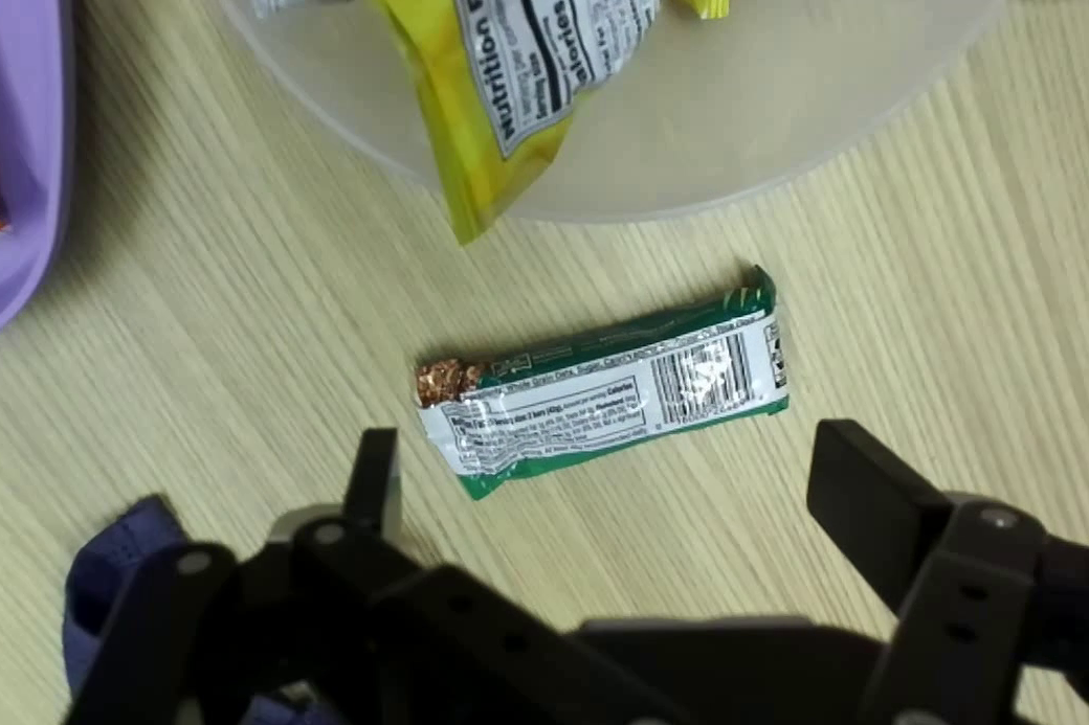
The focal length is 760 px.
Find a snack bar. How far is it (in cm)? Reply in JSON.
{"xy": [607, 393], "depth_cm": 25.9}
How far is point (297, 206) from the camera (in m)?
0.264
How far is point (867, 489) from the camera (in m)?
0.136
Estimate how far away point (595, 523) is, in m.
0.300
